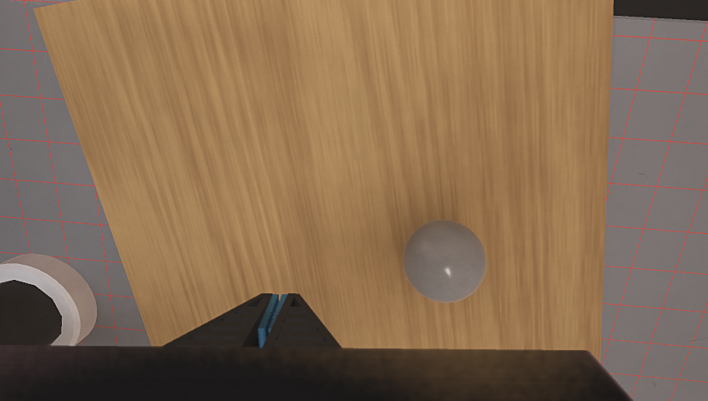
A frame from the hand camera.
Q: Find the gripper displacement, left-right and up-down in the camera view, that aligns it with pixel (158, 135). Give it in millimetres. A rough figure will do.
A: left: 124 mm / up: 35 mm
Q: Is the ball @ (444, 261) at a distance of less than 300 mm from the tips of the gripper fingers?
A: yes
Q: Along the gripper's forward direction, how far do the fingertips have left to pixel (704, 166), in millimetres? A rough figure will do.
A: 155 mm
